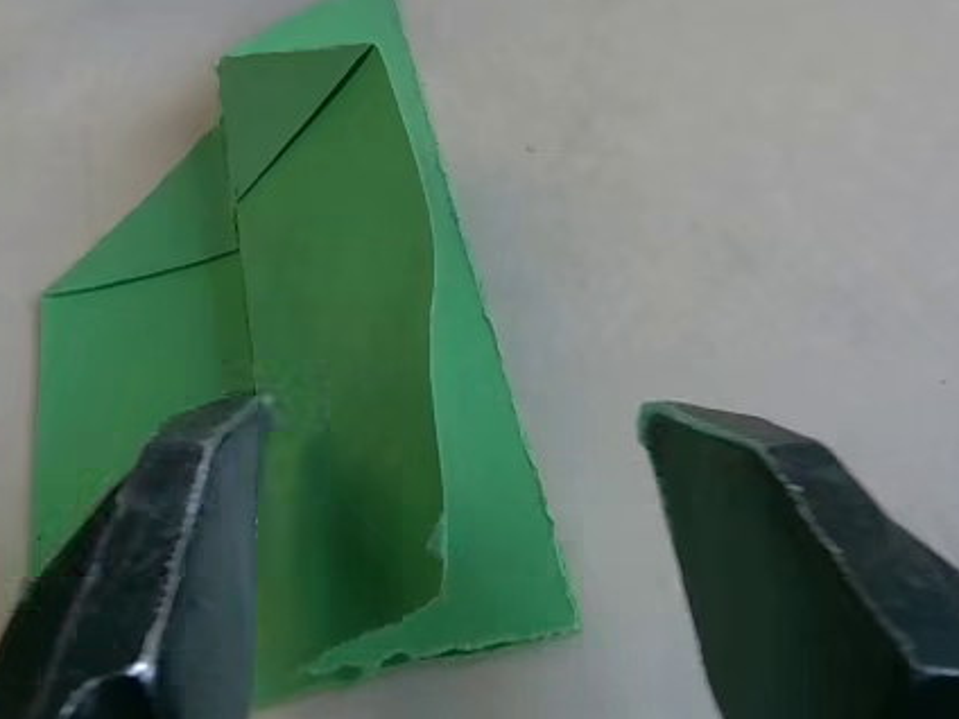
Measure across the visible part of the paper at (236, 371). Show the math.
Physical span ≈ 7.4 cm
Opposite edges: (38, 430), (480, 299)
Apparent span = sqrt((480 - 38)^2 + (430 - 299)^2) = 461 px
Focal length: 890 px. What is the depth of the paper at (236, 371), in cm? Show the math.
Distance from the camera = focal length * physical span / apparent span = 890 * 7.4 / 461 = 14.3 cm
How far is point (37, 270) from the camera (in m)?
0.163
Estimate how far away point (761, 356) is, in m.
0.130
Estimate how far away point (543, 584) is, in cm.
11.4
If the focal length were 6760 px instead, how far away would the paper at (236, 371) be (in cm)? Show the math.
Distance from the camera = focal length * physical span / apparent span = 6760 * 7.4 / 461 = 108.5 cm
